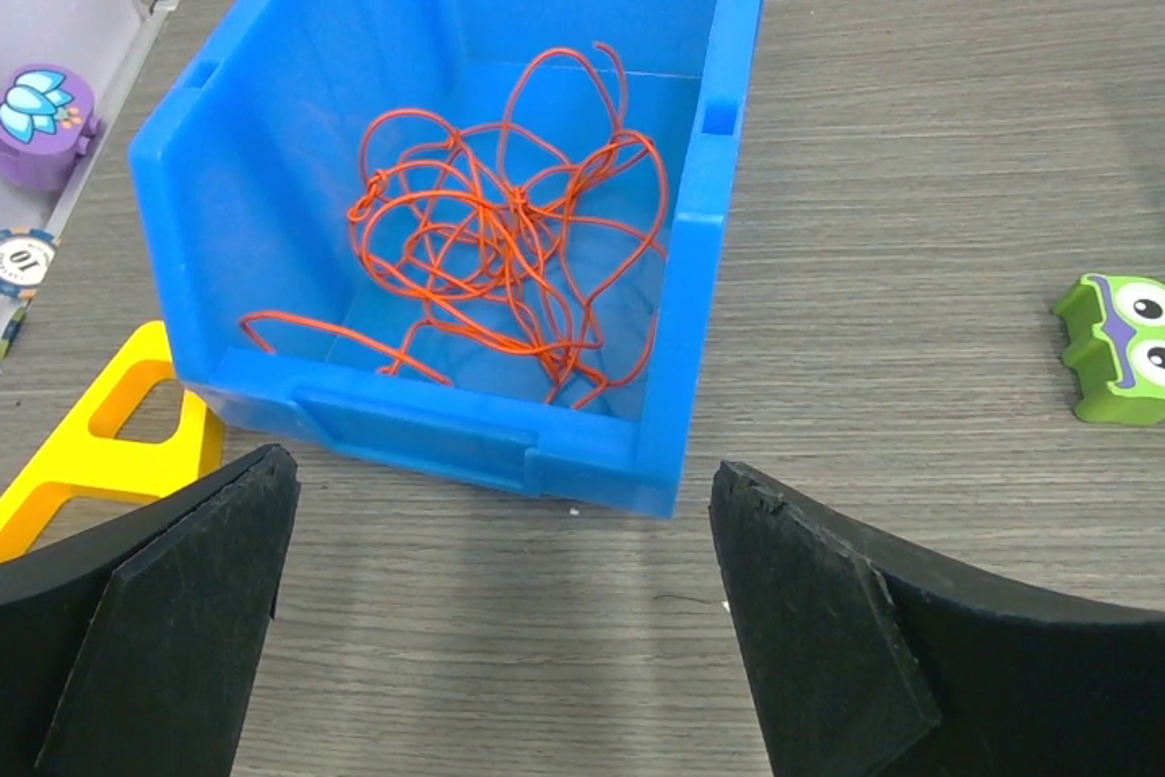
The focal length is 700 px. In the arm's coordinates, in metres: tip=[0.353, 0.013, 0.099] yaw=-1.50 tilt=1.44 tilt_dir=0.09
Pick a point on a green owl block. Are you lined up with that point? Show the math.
Green owl block: pixel (1136, 350)
Going straight down, the gripper lands at: (540, 595)
Error right in the image ≈ 0.192 m
Error up in the image ≈ 0.064 m
Image right, in the arm's axes = (cos(yaw), sin(yaw)) = (cos(-1.50), sin(-1.50)) = (0.071, -0.997)
Image up, in the arm's axes = (-sin(yaw), cos(yaw)) = (0.997, 0.071)
Move = error right × image right + error up × image up = 0.192 × (0.071, -0.997) + 0.064 × (0.997, 0.071) = (0.077, -0.187) m
New position = tip + move = (0.353, 0.013) + (0.077, -0.187) = (0.430, -0.174) m
Distance to move = √(0.077² + (-0.187)²) = 0.202 m
Lined up (within 0.02 m)? 0.202 ≥ 0.02, so no
